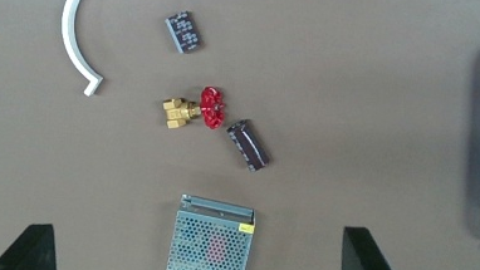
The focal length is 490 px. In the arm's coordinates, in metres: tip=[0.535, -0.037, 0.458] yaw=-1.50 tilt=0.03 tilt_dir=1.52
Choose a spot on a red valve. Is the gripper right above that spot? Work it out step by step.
Red valve: at (212, 107)
Where the gripper would land: (231, 86)
Gap right in the image: about -0.022 m
Gap up in the image: about -0.018 m
Image right, in the arm's axes = (cos(yaw), sin(yaw)) = (cos(-1.50), sin(-1.50)) = (0.071, -0.997)
Image up, in the arm's axes = (-sin(yaw), cos(yaw)) = (0.997, 0.071)
Move = gap right * image right + gap up * image up = -0.022 * (0.071, -0.997) + (-0.018) * (0.997, 0.071) = (-0.020, 0.021) m
New position = tip + move = (0.535, -0.037) + (-0.020, 0.021) = (0.515, -0.016) m
Distance to move = sqrt((-0.020)^2 + 0.021^2) = 0.029 m
Lined up (within 0.02 m)? 0.029 >= 0.02, so no
